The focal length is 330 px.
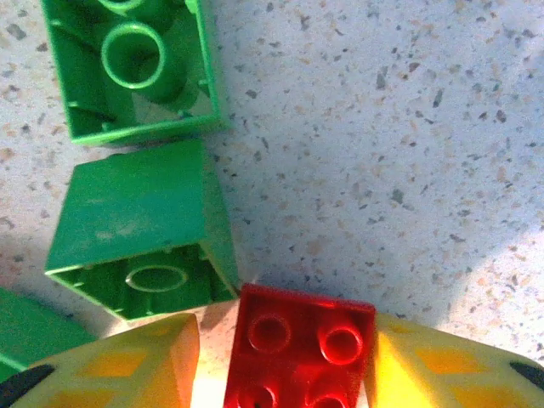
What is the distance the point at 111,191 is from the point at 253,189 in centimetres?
3.6

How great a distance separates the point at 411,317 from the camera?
0.314 feet

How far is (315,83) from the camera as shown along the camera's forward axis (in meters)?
0.09

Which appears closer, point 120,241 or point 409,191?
point 120,241

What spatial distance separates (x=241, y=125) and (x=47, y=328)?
0.243ft

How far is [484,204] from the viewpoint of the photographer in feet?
0.30

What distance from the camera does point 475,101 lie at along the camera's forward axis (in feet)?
0.29

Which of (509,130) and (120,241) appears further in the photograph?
(509,130)

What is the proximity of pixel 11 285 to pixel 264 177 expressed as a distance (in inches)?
3.14

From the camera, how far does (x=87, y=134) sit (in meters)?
0.07

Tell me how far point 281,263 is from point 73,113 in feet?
0.20

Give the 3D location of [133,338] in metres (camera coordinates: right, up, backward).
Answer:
(-0.031, -0.029, -0.074)

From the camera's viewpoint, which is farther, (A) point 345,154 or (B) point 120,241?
(A) point 345,154

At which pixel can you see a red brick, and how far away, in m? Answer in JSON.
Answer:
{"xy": [297, 348], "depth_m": 0.078}

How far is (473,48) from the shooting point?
8.8 centimetres

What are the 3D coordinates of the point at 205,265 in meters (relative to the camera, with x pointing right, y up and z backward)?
(-0.017, -0.015, -0.084)

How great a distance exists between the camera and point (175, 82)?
0.258 ft

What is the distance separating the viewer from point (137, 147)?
0.09 m
